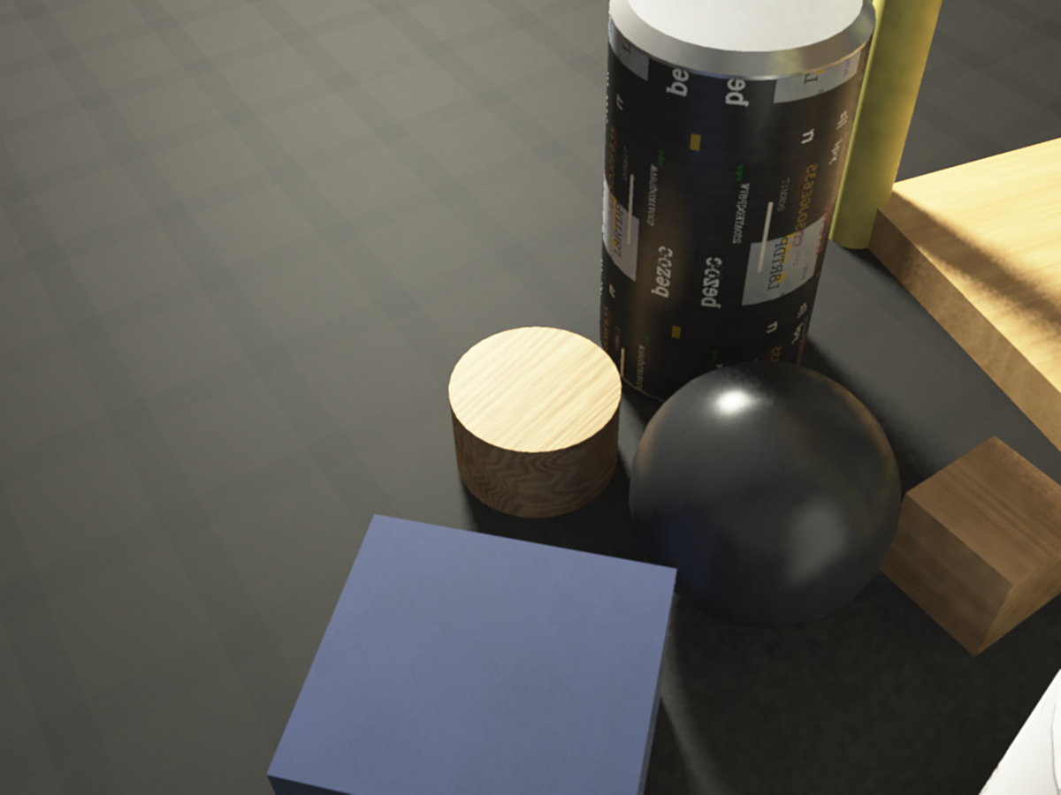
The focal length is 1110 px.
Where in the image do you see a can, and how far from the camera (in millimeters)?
(721, 177), 277 millimeters

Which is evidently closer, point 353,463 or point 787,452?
point 787,452

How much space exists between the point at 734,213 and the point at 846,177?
0.370 ft

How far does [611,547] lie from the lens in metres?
0.309

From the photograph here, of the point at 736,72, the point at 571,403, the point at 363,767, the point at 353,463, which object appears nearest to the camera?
the point at 363,767

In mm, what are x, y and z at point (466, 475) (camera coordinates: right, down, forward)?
(-19, 23, 321)

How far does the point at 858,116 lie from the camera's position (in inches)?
14.23

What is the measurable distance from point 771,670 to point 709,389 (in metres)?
0.076

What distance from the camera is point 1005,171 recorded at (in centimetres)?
39.5

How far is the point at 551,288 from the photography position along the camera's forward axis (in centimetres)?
38.4

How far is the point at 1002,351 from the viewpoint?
34.1cm

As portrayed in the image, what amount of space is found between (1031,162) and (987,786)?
0.266 metres

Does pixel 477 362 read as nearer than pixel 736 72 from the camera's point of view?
No

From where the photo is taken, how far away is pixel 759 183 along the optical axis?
277mm

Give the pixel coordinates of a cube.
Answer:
(980,544)

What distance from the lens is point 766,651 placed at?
0.286m

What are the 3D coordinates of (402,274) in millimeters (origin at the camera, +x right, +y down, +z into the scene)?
(-45, -44, 391)

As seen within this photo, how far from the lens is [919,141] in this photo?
1.441ft

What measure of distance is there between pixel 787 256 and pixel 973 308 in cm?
8.6
